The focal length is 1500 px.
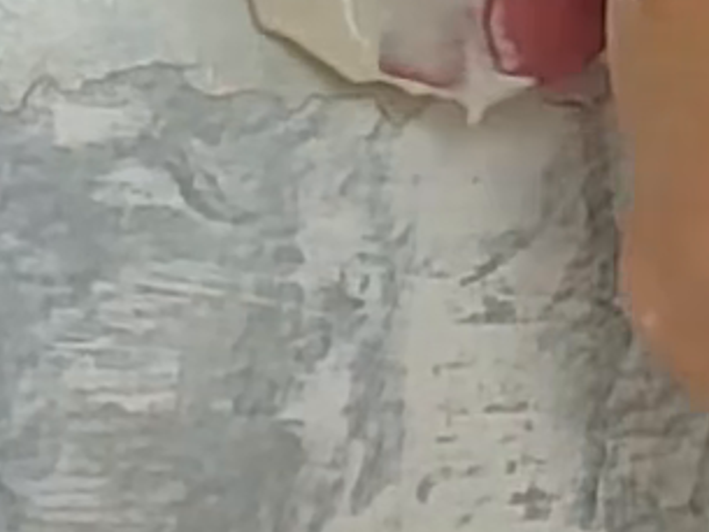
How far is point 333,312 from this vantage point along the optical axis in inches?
12.57

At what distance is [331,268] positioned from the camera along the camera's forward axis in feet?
1.048

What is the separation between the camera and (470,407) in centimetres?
32.6

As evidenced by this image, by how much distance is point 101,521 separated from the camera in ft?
1.010

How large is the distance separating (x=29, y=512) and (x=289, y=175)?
85 mm

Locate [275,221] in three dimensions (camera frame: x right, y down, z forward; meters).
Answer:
(-0.016, -0.009, 0.317)

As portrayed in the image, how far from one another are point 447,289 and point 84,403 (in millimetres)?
79

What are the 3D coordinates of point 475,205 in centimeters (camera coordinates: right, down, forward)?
(2.6, -1.3, 32.7)

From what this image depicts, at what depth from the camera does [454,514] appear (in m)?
0.325

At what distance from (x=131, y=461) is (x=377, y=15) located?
10.3 cm

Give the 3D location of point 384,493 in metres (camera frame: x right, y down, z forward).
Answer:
(0.007, 0.048, 0.321)

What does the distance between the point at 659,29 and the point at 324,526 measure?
12.9cm

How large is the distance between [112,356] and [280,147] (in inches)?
2.16

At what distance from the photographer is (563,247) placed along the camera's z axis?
33.1 cm

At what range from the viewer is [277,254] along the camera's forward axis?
31.7cm

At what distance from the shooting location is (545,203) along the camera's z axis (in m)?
0.331

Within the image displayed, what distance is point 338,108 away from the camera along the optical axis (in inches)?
12.61
